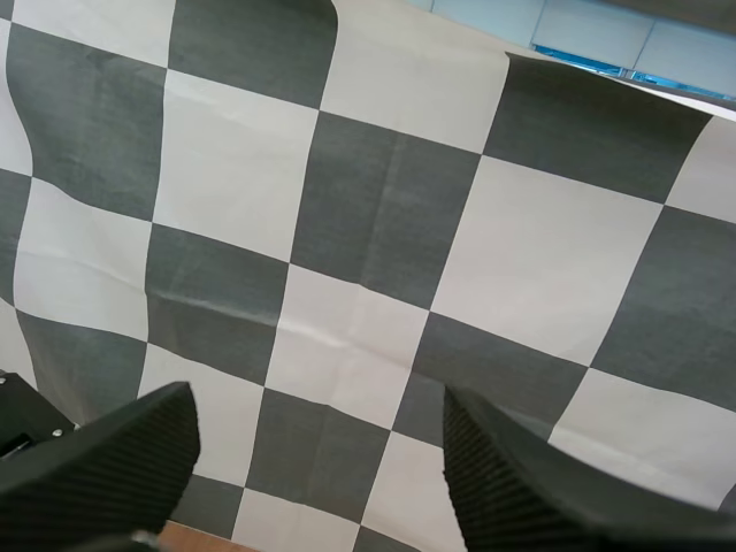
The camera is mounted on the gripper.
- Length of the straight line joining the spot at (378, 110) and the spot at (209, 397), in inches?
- 15.1 in.
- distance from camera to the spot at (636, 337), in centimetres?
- 40.4 cm.
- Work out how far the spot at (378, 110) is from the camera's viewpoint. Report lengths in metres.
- 0.408 m.
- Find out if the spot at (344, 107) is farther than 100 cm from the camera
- Nope.
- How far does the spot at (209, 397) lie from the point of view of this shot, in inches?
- 21.3 in.
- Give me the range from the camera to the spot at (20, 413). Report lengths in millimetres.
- 385 mm.
